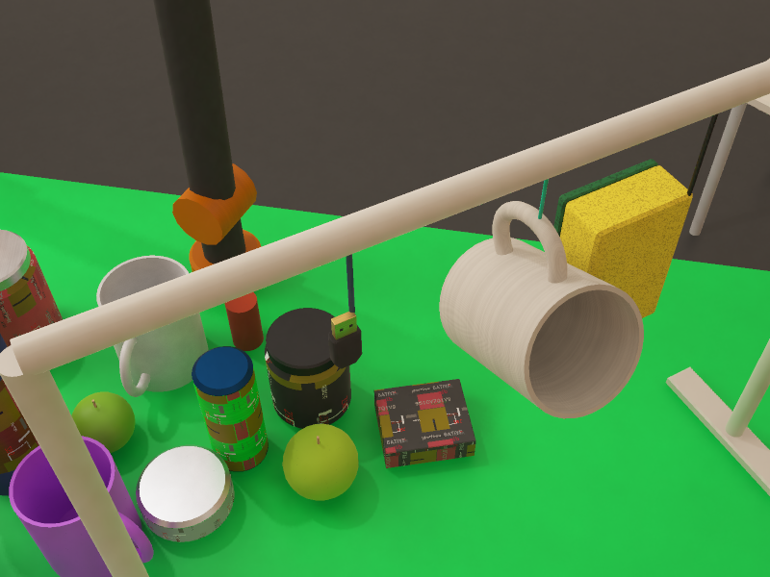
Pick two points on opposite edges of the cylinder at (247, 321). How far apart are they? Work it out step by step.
True size ≈ 3.1 cm
Opposite edges: (230, 326), (260, 319)
Apparent size = √((260 - 230)² + (326 - 319)²) = 31 px
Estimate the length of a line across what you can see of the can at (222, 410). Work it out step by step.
True size ≈ 5.1 cm
Opposite edges: (202, 414), (260, 403)
Apparent size = √((260 - 202)² + (414 - 403)²) = 59 px
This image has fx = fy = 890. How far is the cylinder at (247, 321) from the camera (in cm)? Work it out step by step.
Distance from the camera = focal length × true size / apparent size = 890 × 3.1 / 31 = 89.0 cm
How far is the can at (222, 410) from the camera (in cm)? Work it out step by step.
Distance from the camera = focal length × true size / apparent size = 890 × 5.1 / 59 = 76.9 cm
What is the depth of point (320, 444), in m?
0.793
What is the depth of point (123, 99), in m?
2.744
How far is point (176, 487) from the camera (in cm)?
79.8
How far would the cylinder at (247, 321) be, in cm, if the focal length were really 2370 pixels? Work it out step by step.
Distance from the camera = focal length × true size / apparent size = 2370 × 3.1 / 31 = 237.0 cm
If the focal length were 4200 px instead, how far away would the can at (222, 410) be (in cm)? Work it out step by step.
Distance from the camera = focal length × true size / apparent size = 4200 × 5.1 / 59 = 363.1 cm
